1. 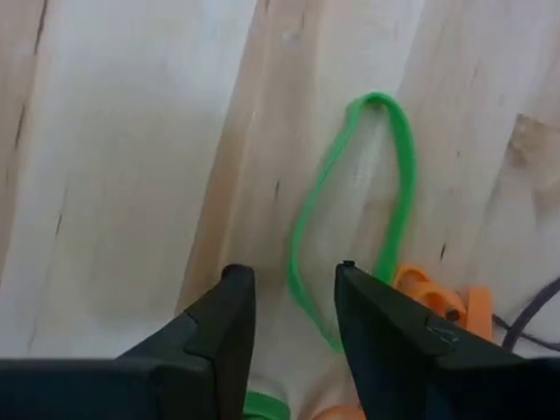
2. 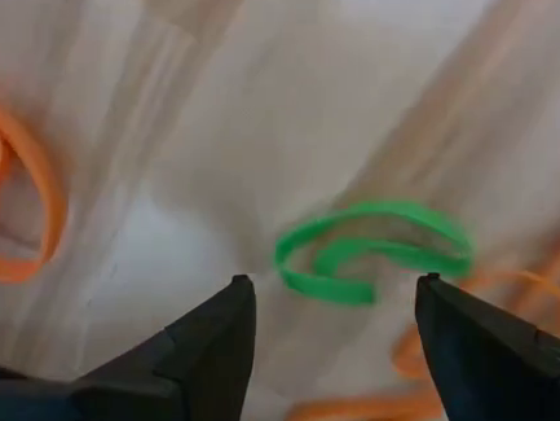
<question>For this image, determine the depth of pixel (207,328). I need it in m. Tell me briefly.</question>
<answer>The z-distance from the camera to pixel (207,328) is 0.076 m.</answer>
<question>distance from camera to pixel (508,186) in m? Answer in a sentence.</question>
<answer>The estimated depth of pixel (508,186) from the camera is 0.112 m.</answer>
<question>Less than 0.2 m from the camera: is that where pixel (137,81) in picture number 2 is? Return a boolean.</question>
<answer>True</answer>
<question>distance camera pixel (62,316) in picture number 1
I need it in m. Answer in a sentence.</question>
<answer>In camera coordinates, pixel (62,316) in picture number 1 has a depth of 0.091 m.</answer>
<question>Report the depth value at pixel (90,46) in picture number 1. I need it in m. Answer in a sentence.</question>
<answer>Measured from the camera, pixel (90,46) in picture number 1 is 0.081 m away.</answer>
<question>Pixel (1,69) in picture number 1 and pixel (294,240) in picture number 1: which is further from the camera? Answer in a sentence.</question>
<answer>Of the pair pixel (1,69) in picture number 1 and pixel (294,240) in picture number 1, the one farther out is pixel (294,240) in picture number 1.</answer>
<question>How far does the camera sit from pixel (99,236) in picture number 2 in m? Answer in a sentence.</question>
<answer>The scene depth at pixel (99,236) in picture number 2 is 0.113 m.</answer>
